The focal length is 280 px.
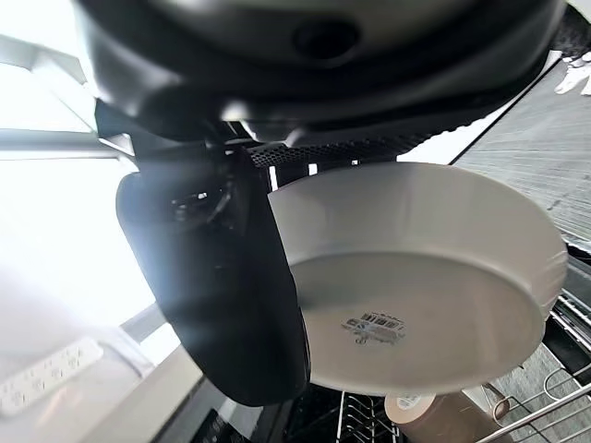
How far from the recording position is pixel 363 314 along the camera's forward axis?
131mm

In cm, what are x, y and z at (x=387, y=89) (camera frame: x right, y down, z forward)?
(1.6, -2.4, 4.8)

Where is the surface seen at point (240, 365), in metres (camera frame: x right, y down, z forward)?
(-0.014, 0.035, 0.073)

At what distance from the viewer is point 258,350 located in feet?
0.230

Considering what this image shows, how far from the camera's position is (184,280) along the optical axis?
0.060 metres

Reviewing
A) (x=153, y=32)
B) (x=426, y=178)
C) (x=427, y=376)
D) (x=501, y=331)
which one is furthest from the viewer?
(x=427, y=376)

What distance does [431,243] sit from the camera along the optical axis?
0.295ft

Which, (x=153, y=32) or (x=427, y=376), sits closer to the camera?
(x=153, y=32)

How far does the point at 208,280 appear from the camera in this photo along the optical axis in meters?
0.060

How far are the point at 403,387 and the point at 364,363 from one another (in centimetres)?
4.4

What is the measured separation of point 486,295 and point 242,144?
10.6cm

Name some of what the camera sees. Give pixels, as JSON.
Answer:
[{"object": "white plate", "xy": [425, 277]}]

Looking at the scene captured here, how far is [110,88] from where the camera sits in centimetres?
4.8

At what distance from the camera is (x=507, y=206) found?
0.099 m

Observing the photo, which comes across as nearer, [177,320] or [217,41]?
[217,41]

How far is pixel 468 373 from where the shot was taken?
16.4cm

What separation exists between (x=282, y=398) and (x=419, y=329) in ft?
0.277

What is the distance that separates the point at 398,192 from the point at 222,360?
0.073 meters
